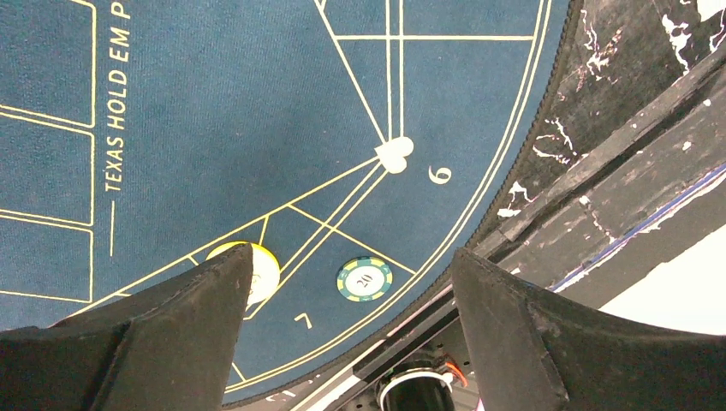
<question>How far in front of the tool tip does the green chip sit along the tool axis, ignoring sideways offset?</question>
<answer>5.2 cm.</answer>
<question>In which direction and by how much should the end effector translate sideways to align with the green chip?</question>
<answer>0.8 cm right.</answer>
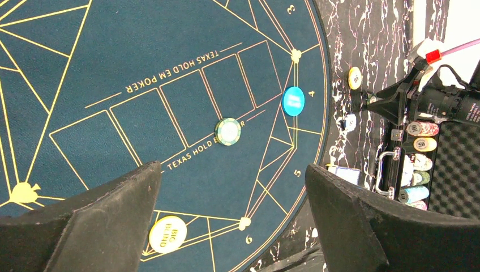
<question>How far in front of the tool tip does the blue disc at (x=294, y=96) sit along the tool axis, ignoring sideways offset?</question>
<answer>24.1 cm.</answer>
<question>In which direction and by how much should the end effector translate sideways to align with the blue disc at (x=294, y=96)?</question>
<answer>10.2 cm right.</answer>
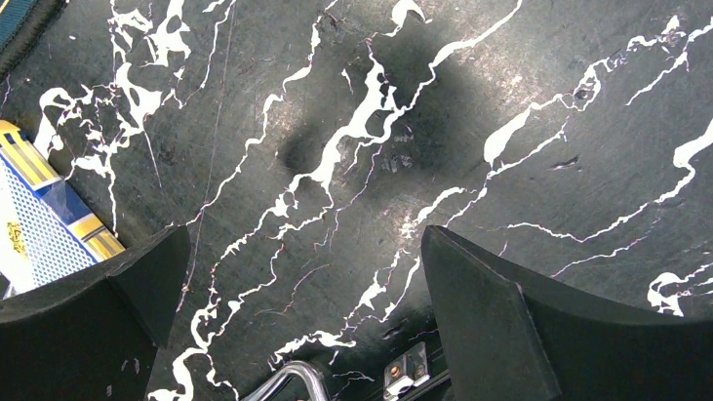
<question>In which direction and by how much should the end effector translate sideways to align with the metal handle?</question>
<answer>0.4 cm left.</answer>
